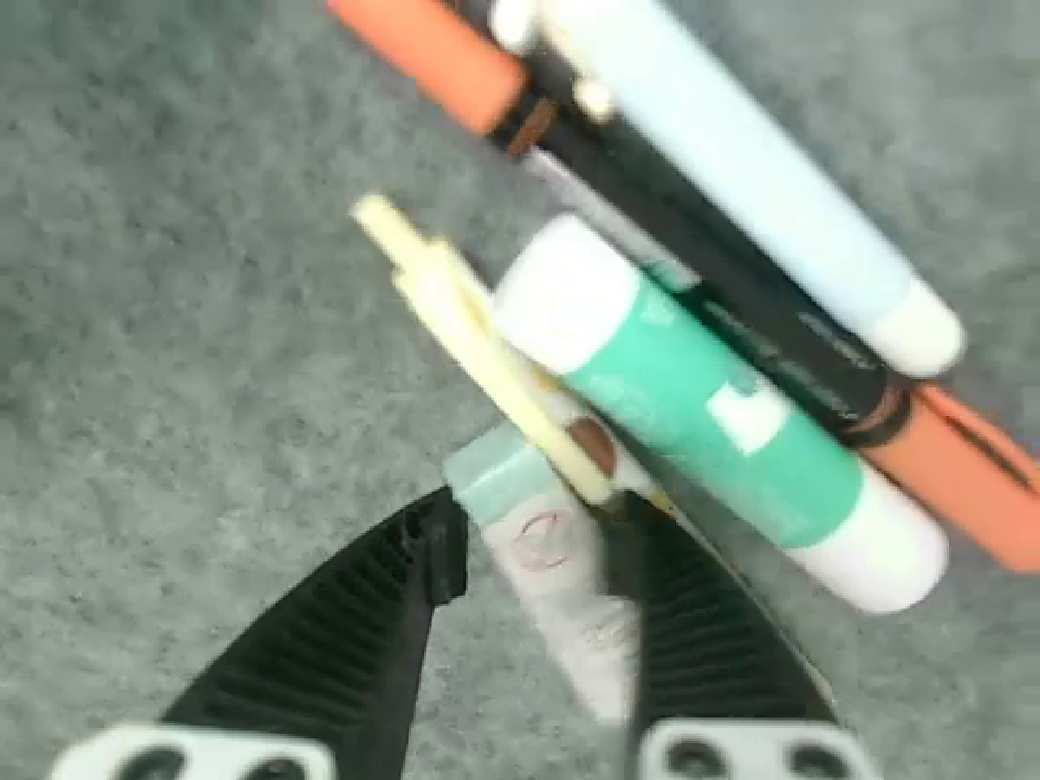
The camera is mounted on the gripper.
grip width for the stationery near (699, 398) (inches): 0.7
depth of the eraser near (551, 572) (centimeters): 11.8
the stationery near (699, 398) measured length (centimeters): 7.7
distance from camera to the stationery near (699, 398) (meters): 0.096
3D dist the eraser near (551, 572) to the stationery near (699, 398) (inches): 1.6
